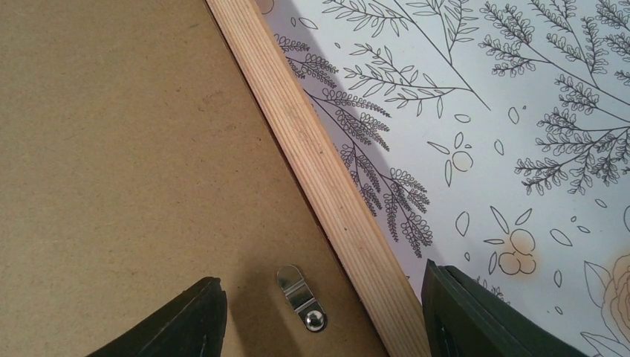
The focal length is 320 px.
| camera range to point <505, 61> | 132mm |
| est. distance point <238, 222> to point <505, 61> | 127mm |
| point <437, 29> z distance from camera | 135mm |
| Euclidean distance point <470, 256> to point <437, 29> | 94mm |
